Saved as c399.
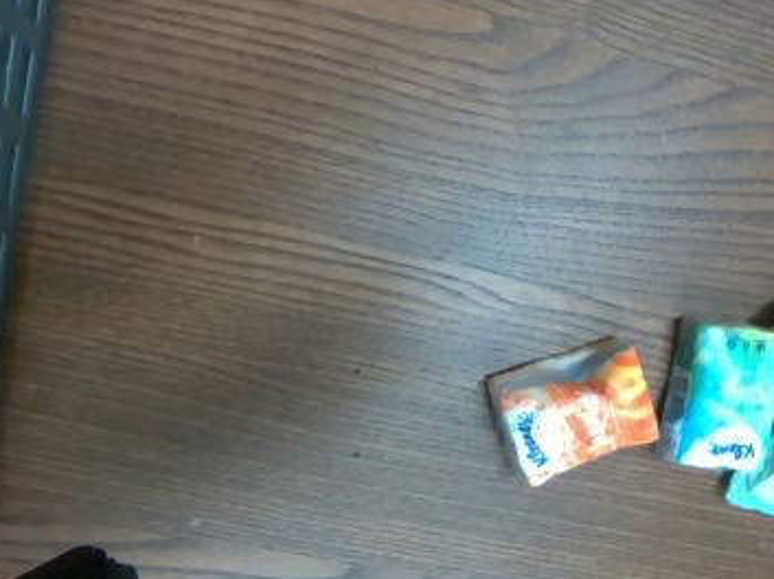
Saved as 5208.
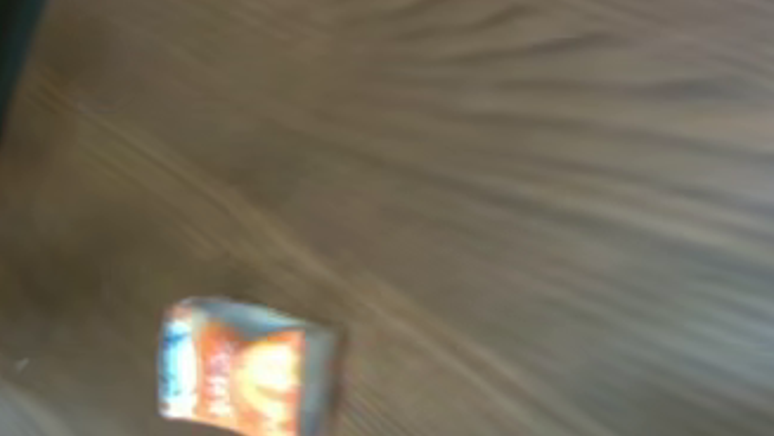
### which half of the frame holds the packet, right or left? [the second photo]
left

